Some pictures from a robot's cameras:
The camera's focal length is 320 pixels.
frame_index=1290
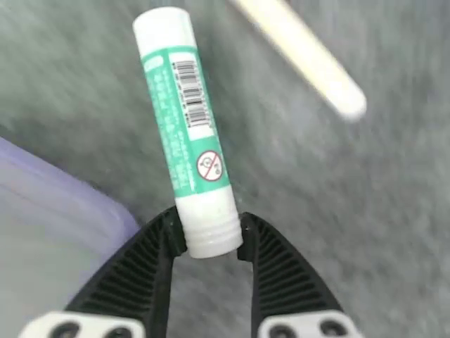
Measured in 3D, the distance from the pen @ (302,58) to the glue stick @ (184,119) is 2 in.
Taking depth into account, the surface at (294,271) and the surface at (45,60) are 5 in apart.
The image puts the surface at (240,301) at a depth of 6 in.
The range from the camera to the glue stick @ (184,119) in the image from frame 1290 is 4 in.
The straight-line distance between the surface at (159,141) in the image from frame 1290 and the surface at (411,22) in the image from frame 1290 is 4 in.
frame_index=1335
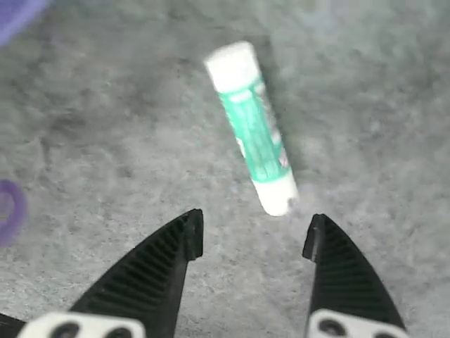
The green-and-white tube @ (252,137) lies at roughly 6 in from the camera.
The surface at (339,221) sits 7 in from the camera.
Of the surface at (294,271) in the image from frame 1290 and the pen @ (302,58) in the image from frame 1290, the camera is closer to the surface at (294,271) in the image from frame 1290.
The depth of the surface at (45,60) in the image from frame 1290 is 5 in.
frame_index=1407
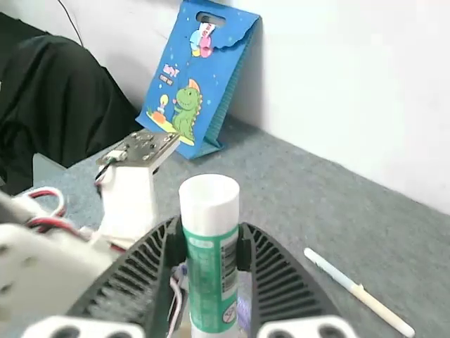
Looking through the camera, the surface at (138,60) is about 33 in away.
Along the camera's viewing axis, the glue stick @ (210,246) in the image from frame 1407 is 4 in out.
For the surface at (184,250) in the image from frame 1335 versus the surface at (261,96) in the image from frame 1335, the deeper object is the surface at (261,96) in the image from frame 1335.
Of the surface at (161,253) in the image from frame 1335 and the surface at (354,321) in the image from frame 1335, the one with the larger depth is the surface at (161,253) in the image from frame 1335.
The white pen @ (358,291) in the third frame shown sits 14 in from the camera.
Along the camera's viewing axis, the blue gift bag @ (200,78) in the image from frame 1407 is 22 in out.
